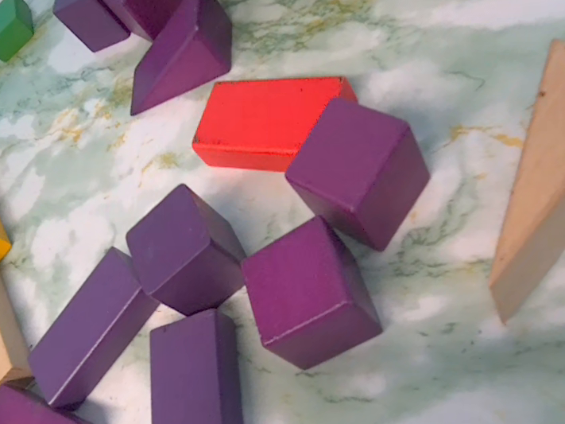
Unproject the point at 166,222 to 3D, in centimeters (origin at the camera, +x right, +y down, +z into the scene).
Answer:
(-4.1, 0.4, 18.5)

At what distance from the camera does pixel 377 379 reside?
0.16 meters

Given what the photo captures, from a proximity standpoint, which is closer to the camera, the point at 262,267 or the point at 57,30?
the point at 262,267

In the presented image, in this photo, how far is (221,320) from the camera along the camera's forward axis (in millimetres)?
180

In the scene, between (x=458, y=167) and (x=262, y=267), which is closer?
(x=262, y=267)

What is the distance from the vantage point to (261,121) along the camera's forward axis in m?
0.21

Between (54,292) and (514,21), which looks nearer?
(514,21)

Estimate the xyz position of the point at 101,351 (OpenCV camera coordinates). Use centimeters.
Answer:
(-7.2, 5.1, 19.9)

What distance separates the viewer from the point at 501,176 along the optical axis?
175mm

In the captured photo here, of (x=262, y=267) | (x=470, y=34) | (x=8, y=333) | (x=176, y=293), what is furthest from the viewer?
(x=8, y=333)

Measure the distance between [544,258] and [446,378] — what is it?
39mm

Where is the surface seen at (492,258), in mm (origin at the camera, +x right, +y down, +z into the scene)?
(60, 14, 164)

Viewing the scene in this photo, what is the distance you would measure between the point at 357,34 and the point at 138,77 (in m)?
0.11

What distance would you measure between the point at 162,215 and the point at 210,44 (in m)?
0.09

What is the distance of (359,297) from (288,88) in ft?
0.29

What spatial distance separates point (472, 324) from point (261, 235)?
8.1 centimetres

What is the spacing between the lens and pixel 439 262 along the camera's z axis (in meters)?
0.17

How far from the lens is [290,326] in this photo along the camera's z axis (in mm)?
148

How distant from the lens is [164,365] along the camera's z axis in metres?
0.18

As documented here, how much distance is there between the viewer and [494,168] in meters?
0.18

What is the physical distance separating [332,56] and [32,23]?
23.3 centimetres

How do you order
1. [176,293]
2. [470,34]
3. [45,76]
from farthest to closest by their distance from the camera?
1. [45,76]
2. [470,34]
3. [176,293]

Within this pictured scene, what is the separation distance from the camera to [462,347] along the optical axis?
15.5 cm
